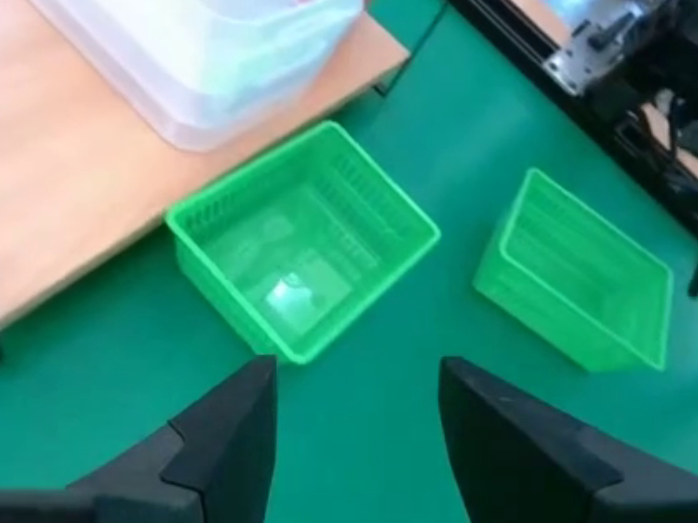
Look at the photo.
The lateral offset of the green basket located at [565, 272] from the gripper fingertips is 22.1 cm right.
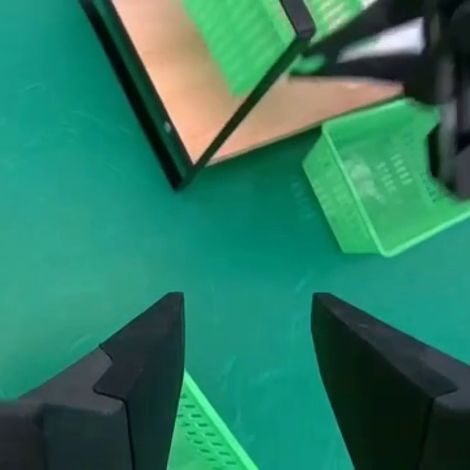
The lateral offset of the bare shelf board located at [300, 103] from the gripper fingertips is 5.9 cm right.
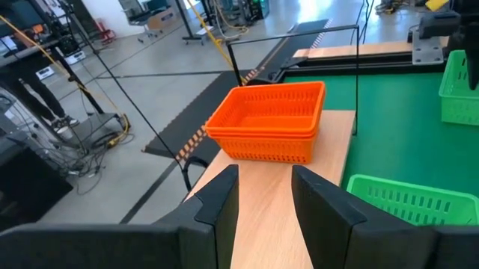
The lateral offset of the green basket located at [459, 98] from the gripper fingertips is 29.7 cm right.
